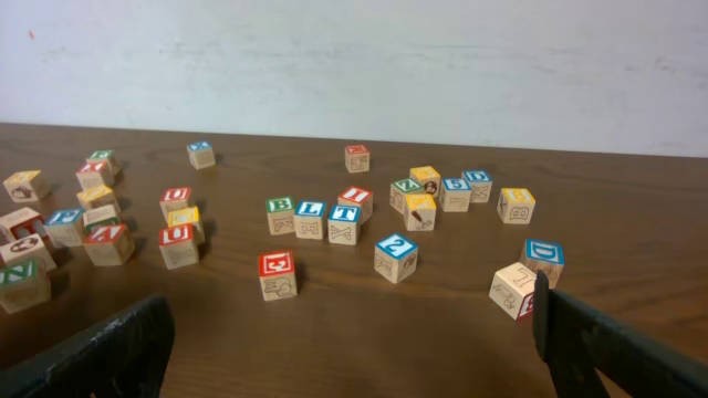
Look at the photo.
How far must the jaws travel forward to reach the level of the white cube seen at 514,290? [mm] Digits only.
159
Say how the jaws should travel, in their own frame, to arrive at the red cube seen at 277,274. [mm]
63 to the left, 114 down and 177 forward
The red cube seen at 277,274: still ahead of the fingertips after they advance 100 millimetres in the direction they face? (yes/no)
yes
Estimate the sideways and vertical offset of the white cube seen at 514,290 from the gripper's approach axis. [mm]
131 to the right and 116 down
